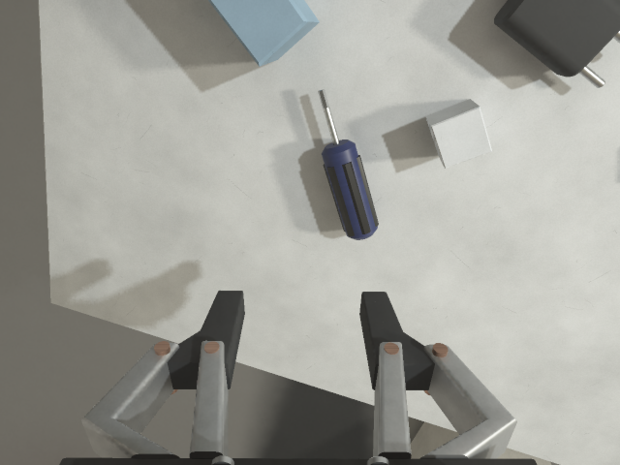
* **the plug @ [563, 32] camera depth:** 0.184 m
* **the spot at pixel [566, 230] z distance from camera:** 0.250 m
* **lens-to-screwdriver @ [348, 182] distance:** 0.234 m
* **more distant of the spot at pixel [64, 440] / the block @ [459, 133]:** The spot at pixel [64, 440]
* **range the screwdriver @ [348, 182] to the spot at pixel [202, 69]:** 0.107 m
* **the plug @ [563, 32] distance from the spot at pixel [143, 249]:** 0.284 m
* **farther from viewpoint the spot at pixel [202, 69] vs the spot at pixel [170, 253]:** The spot at pixel [170, 253]
